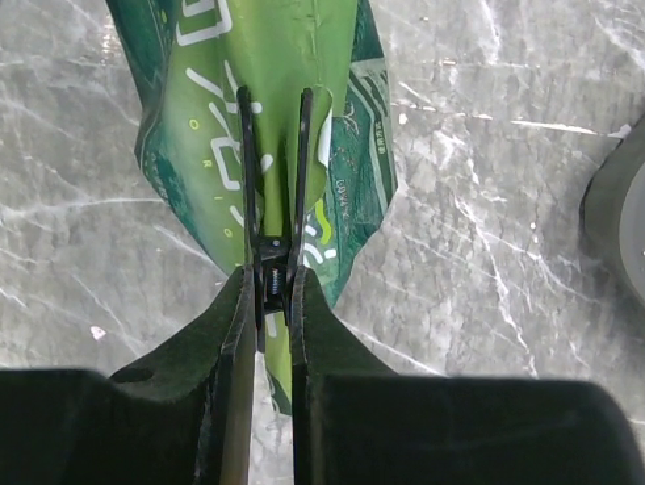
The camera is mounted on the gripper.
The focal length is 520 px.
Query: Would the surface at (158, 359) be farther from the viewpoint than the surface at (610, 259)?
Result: no
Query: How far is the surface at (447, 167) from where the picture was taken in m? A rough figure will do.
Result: around 0.35 meters
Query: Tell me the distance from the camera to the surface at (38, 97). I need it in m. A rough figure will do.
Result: around 0.30 meters
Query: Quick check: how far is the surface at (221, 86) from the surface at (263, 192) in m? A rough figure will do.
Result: around 0.04 meters
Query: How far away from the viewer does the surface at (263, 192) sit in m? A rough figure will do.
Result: around 0.15 meters
